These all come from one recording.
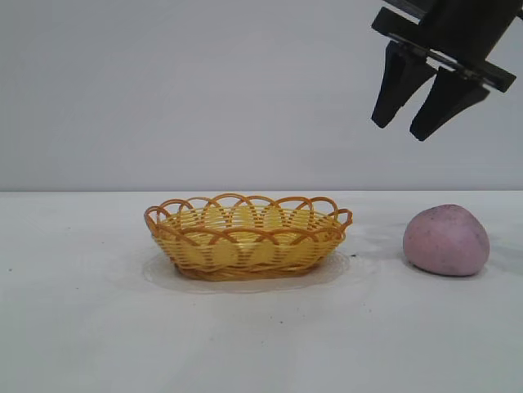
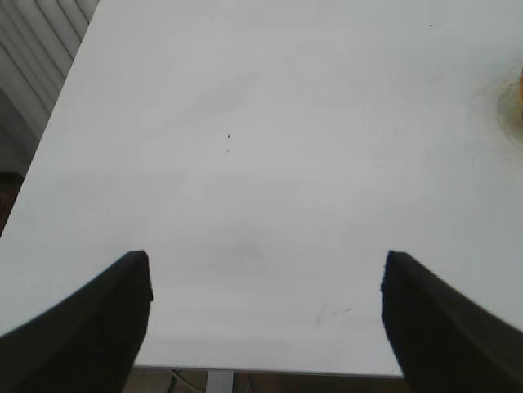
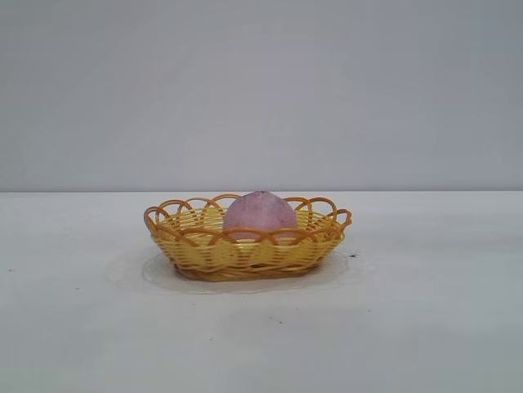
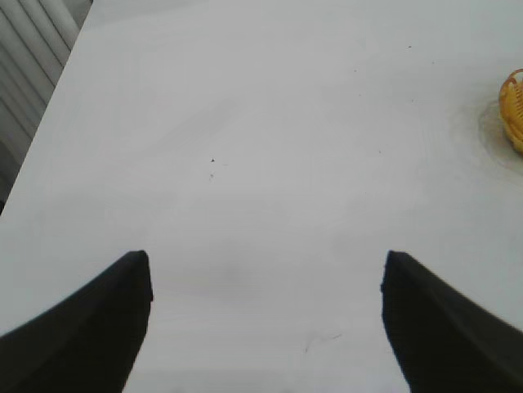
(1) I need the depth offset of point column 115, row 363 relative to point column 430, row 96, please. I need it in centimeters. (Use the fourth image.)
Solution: -38.0 cm
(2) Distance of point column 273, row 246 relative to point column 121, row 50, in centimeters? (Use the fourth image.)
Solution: 34.5 cm
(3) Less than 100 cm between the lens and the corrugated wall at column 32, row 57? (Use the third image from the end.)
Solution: yep
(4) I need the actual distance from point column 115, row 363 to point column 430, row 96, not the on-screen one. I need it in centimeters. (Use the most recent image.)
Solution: 46.2 cm
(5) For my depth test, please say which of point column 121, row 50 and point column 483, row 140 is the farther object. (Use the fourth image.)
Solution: point column 121, row 50
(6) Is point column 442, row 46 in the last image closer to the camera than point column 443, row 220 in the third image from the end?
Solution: nope
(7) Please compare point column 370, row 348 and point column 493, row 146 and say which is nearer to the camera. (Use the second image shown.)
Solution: point column 370, row 348
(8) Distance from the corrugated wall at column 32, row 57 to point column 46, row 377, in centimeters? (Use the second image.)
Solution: 83.4 cm
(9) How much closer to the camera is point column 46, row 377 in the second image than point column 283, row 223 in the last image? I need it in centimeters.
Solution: 32.3 cm
